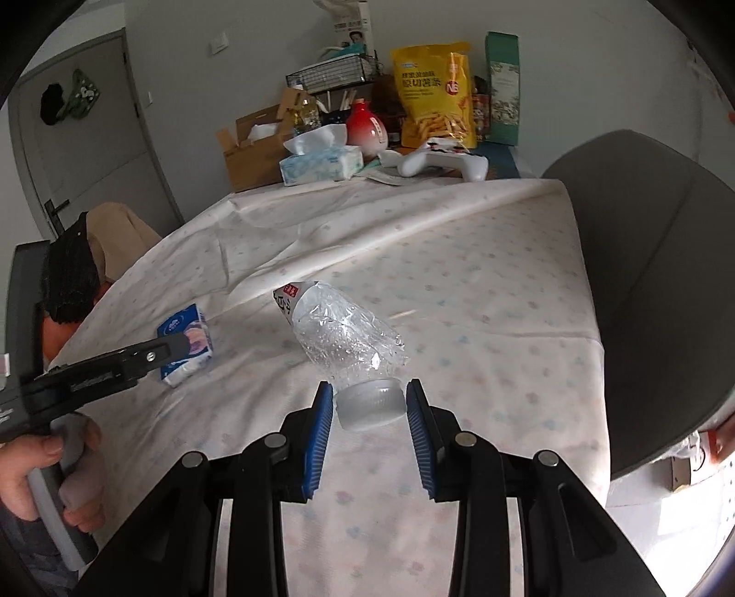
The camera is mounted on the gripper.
Compute the depth of the surface at (249, 153) in camera coordinates. Give it in inches. Tell me briefly.
Depth: 19.8 in.
In this image, is the surface at (577, 468) over 10 in away from the camera? (yes/no)
no
Is it the surface at (297, 301) or the surface at (310, 278) that's farther from the camera? Tell me briefly.
It would be the surface at (310, 278).
Camera distance of the surface at (280, 337) (inches)? Tell me briefly.
Somewhere near 8.7 in.
Which lies at a shorter distance from the camera: the surface at (320, 150) or the surface at (311, 309)? Tell me briefly.
It's the surface at (311, 309).
I want to know how far the surface at (320, 150) is from the surface at (249, 153). Give it in inches. Tell me briefly.
7.3 in or so.
Tell me how far it is between the surface at (311, 309) and the surface at (297, 301). Give it in inches. Tell me briefly.
Roughly 0.4 in in a straight line.
